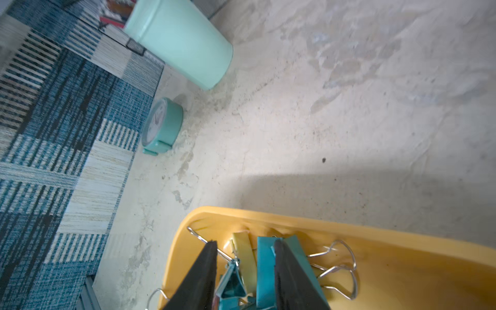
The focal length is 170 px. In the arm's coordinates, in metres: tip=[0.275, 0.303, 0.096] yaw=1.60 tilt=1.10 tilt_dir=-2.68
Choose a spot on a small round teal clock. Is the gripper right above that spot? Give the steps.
Small round teal clock: at (161, 129)
Going straight down, the gripper lands at: (307, 252)
Error right in the picture ~ -0.272 m
Error up in the picture ~ 0.215 m
Picture right, in the arm's axes = (cos(yaw), sin(yaw)) = (cos(1.60), sin(1.60)) = (-0.029, 1.000)
Picture up, in the arm's axes = (-sin(yaw), cos(yaw)) = (-1.000, -0.029)
Move = error right * picture right + error up * picture up = -0.272 * (-0.029, 1.000) + 0.215 * (-1.000, -0.029) = (-0.207, -0.278) m
Goal = tip + move = (0.275, 0.303) + (-0.207, -0.278) = (0.068, 0.025) m
Distance to move = sqrt((-0.207)**2 + (-0.278)**2) = 0.347 m
Lined up (within 0.02 m)? 0.347 >= 0.02, so no
